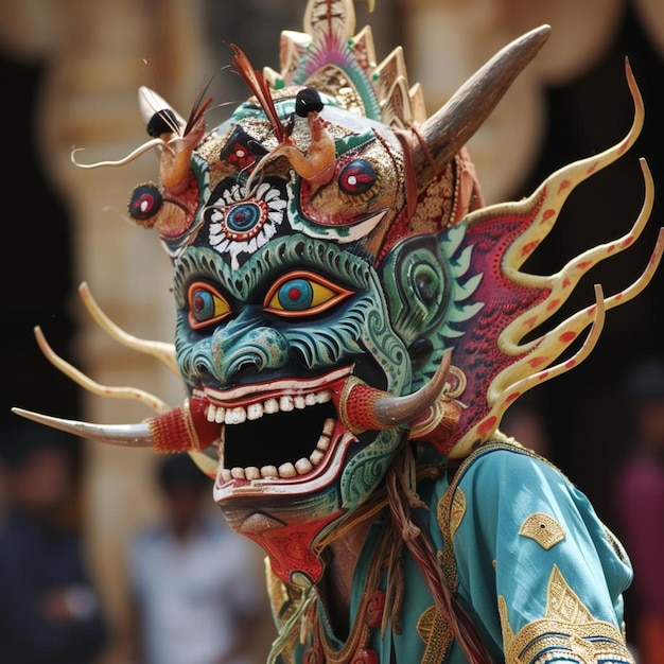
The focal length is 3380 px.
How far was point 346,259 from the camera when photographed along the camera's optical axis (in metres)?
5.59

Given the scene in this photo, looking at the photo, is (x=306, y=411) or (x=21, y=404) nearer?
(x=306, y=411)

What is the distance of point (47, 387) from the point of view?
19031 millimetres

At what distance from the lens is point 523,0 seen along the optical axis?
14.6 meters

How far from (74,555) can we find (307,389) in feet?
22.4

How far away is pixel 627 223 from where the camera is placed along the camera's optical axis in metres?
17.0

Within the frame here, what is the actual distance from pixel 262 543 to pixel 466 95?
0.82 meters

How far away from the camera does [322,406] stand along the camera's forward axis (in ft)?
18.3

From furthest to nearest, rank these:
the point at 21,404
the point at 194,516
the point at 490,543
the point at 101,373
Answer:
the point at 21,404 → the point at 101,373 → the point at 194,516 → the point at 490,543

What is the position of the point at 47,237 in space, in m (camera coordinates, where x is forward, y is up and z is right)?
(18.52, 0.52, -1.56)

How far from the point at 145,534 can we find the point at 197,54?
2.78 meters

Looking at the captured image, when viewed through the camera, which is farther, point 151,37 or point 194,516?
point 151,37

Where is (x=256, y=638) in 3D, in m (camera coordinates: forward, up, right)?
(11.68, -1.06, -0.26)

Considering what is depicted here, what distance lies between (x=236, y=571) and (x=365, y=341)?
20.2 ft

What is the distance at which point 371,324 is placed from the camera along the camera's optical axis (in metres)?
5.56

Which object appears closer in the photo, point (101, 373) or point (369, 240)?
point (369, 240)

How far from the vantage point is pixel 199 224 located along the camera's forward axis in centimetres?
571

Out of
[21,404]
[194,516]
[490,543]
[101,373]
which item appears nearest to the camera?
[490,543]

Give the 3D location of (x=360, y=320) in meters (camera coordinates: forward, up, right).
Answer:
(5.54, 0.02, 0.05)

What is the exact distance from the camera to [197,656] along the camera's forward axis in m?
11.4

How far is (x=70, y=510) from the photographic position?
640 inches

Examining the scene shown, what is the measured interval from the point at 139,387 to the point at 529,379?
28.1 feet

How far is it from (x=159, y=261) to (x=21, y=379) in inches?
182
